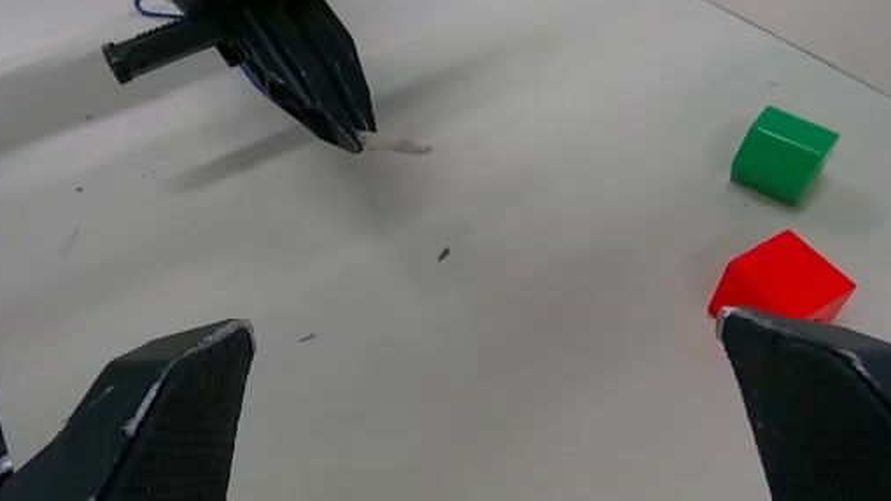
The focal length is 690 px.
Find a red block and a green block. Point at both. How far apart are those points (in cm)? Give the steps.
Red block: pixel (781, 277), depth ≈ 22.2 cm
Green block: pixel (785, 149), depth ≈ 26.4 cm
Difference across the image ≈ 5.6 cm
Depth difference = 26.4 − 22.2 = 4.2 cm
Straight-line distance = √(difference across the image² + depth difference²) = √(5.6² + 4.2²) = 7.0 cm
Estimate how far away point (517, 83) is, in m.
0.337
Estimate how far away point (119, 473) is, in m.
0.061
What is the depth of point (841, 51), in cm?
34.9
